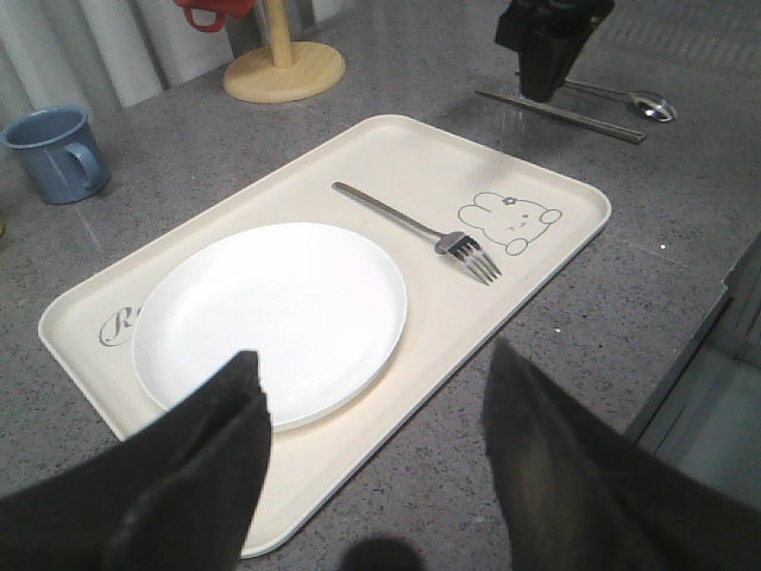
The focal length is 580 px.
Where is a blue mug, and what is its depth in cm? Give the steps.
Pixel: (51, 139)
Edge pixels: (38, 111), (72, 201)
Apparent size = sqrt((72 - 38)**2 + (201 - 111)**2) = 96 px
Actual size ~ 9.3 cm
Depth = focal length * actual size / apparent size = 580 * 9.3 / 96 = 56.2 cm
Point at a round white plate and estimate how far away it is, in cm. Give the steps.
Pixel: (304, 294)
Edge pixels: (149, 297), (395, 346)
Apparent size = sqrt((395 - 149)**2 + (346 - 297)**2) = 251 px
Actual size ~ 18.1 cm
Depth = focal length * actual size / apparent size = 580 * 18.1 / 251 = 41.8 cm
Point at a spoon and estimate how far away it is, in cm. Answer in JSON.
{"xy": [654, 106], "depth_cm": 56.1}
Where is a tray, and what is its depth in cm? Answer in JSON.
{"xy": [453, 183], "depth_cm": 51.1}
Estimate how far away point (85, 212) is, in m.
0.548
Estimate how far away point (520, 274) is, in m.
0.420
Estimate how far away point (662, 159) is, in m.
0.502
